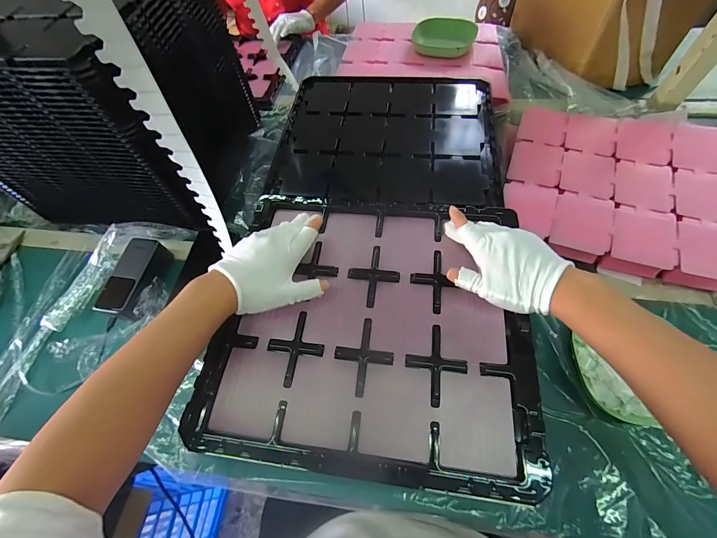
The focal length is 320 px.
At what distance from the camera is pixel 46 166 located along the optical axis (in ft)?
1.659

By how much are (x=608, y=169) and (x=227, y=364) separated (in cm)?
66.2

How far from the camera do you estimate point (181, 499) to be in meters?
0.838

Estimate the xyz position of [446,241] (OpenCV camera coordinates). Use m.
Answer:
(0.120, -0.037, 0.431)

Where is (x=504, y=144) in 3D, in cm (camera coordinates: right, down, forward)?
(30.5, -25.9, 66.1)

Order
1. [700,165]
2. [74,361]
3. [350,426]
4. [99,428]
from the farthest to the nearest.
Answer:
[700,165], [74,361], [350,426], [99,428]

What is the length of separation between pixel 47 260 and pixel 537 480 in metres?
0.833

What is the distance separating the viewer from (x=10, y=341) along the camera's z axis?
1.705ft

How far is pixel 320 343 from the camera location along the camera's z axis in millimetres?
376

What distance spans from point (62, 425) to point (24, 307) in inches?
17.51

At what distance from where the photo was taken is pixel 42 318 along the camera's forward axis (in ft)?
1.724

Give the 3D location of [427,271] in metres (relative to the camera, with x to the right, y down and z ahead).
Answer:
(0.089, 0.003, 0.407)

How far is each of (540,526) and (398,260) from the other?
34.0 cm

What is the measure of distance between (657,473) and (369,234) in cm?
43.8

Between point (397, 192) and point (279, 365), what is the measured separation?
0.306 m

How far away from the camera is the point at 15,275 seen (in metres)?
0.590

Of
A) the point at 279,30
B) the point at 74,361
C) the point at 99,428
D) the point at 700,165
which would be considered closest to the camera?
the point at 99,428

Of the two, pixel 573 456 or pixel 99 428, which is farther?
pixel 573 456

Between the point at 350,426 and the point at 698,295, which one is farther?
the point at 698,295

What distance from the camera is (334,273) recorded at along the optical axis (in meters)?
0.417

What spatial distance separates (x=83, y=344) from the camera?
18.15 inches

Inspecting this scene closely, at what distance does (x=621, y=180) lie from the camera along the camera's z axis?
520 mm
